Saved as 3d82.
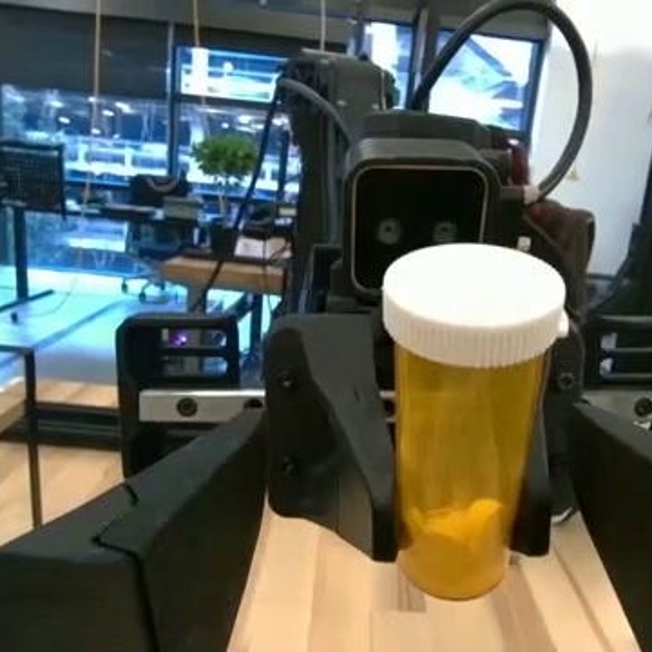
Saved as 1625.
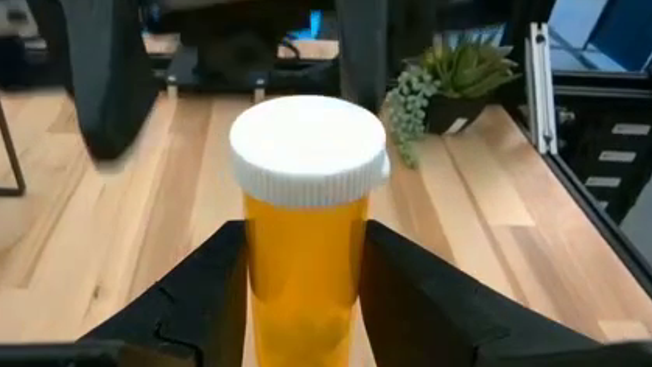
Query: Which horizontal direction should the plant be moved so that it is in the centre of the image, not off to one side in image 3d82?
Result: right
